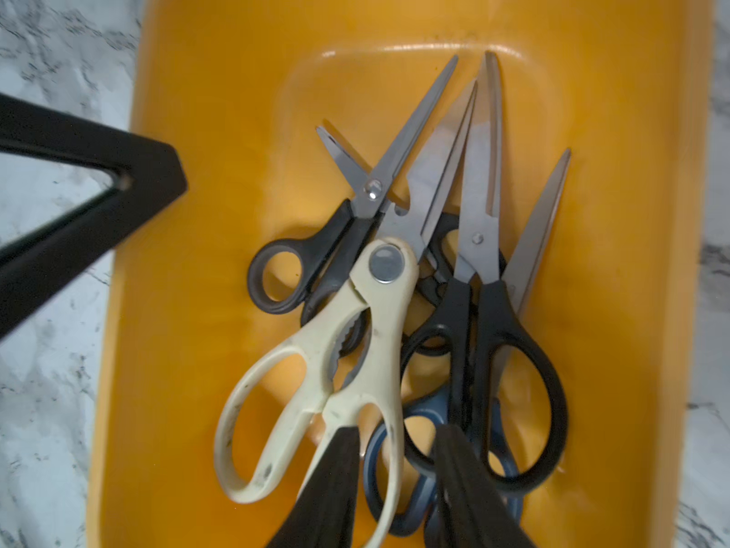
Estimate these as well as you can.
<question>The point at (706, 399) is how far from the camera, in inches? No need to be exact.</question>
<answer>Approximately 4 in</answer>
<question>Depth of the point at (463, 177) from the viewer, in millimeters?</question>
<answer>Approximately 127 mm</answer>
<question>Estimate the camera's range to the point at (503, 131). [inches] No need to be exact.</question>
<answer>Approximately 5 in</answer>
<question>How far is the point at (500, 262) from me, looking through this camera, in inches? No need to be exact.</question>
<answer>Approximately 5 in</answer>
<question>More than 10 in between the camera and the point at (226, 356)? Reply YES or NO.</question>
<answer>NO</answer>
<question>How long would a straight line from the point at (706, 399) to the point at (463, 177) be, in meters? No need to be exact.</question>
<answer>Approximately 0.12 m</answer>
